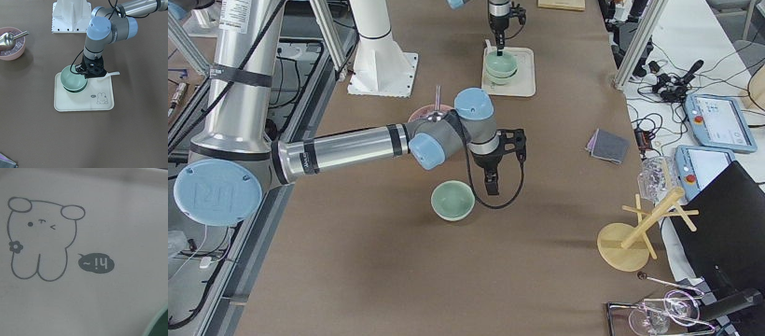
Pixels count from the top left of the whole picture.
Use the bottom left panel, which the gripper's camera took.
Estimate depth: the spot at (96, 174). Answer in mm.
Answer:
It's 235 millimeters away.
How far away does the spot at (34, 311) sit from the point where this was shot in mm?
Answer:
The spot at (34, 311) sits about 231 millimeters away.
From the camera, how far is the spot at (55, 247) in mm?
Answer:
233 millimeters.
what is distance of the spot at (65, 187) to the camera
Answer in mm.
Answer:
The depth is 236 millimeters.
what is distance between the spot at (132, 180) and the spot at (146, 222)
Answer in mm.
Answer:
Roughly 36 millimeters in a straight line.
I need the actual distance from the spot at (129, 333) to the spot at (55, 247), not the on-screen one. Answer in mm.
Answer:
The distance is about 89 millimeters.
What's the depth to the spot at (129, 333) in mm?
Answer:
226 millimeters.
